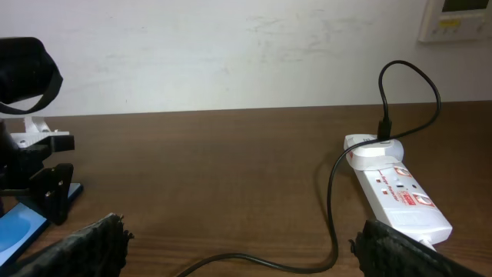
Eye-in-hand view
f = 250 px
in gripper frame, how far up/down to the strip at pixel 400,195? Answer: It's 11.6 centimeters down in the gripper's frame.
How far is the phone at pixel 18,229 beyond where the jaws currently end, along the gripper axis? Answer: 16.4 centimeters ahead.
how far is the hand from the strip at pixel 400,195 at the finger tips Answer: Something like 28.0 centimeters.
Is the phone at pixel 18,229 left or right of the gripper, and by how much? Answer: 28.8 centimeters left or so.
